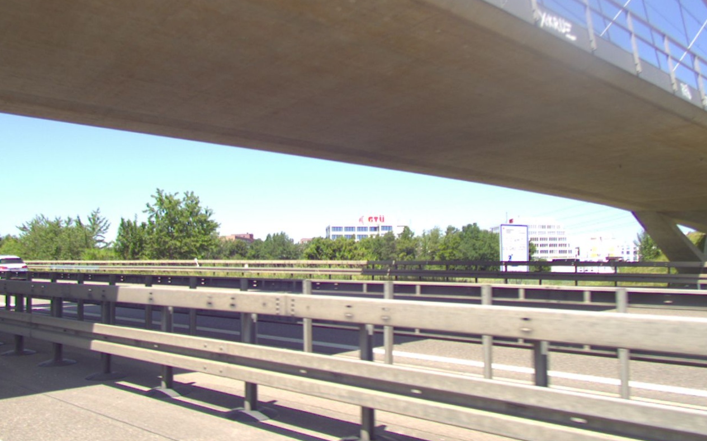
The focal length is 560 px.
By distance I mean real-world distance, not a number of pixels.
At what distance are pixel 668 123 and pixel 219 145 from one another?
13.9 metres

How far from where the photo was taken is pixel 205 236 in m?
42.5

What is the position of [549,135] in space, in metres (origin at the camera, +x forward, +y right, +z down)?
(19.03, 6.33, -2.68)

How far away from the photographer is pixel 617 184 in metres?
30.3

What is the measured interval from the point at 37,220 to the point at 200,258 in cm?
2691

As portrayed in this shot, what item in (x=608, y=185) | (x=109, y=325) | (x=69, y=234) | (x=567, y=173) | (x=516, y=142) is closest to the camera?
(x=109, y=325)

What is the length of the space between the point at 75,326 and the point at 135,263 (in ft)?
94.1

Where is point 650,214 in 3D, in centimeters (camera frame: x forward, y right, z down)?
(4083, 2043, -34)

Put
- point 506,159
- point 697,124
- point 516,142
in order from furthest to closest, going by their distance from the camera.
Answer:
point 506,159
point 516,142
point 697,124

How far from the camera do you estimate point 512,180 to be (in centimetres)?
2819

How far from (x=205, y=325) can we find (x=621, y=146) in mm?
16274

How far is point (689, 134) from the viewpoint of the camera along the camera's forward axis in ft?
63.3

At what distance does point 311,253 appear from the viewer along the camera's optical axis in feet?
106

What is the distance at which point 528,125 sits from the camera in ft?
58.5

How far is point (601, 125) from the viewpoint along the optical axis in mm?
17881

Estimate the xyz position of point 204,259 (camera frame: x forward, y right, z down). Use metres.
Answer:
(41.47, -11.34, 2.91)

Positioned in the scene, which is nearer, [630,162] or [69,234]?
[630,162]

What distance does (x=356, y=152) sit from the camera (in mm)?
20733

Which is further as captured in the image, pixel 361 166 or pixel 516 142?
pixel 361 166

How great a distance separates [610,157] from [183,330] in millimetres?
18772

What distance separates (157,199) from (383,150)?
25.3 meters

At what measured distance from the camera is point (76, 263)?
5046cm
